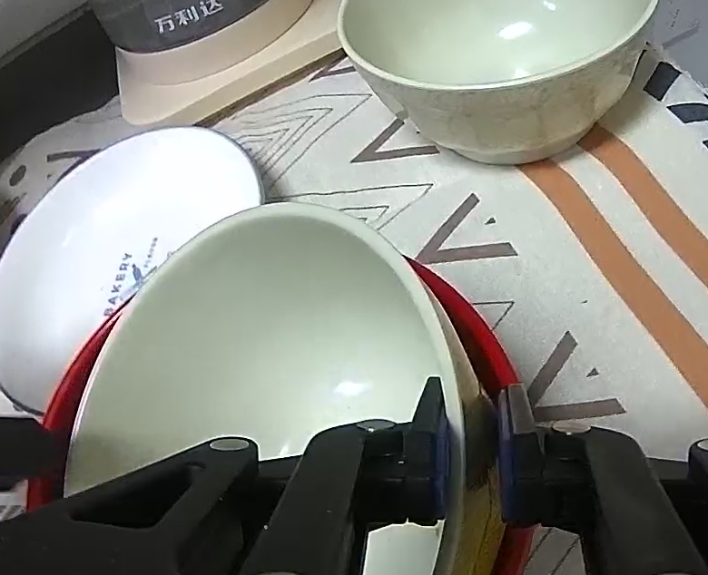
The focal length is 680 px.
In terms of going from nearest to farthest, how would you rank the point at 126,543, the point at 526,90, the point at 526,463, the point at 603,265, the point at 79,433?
the point at 126,543, the point at 526,463, the point at 79,433, the point at 526,90, the point at 603,265

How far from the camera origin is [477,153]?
0.303 meters

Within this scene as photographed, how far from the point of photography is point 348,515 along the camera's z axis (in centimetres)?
7.6

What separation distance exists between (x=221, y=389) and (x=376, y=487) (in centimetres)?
12.4

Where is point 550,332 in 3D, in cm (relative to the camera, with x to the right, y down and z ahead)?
(7.8, 1.9, 26.4)

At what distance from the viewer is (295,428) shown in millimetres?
213

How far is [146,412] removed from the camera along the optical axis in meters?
0.206

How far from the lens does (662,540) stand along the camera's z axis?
0.063 m

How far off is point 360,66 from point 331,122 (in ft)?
0.317

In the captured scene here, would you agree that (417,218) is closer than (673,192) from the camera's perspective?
No

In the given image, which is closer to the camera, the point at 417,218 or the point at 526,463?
the point at 526,463

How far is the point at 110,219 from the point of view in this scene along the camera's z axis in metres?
0.375

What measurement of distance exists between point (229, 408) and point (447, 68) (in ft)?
0.757

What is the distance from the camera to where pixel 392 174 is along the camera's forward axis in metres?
0.339

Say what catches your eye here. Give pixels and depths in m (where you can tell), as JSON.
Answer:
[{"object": "red plate", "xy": [477, 332]}, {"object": "large pale green bowl", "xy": [279, 342], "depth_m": 0.213}, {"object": "smaller green bowl", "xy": [505, 33], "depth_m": 0.349}]

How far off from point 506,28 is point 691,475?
1.040 ft

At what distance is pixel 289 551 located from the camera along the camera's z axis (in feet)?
0.220

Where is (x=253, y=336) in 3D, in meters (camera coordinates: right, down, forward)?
(-0.032, 0.016, 0.213)
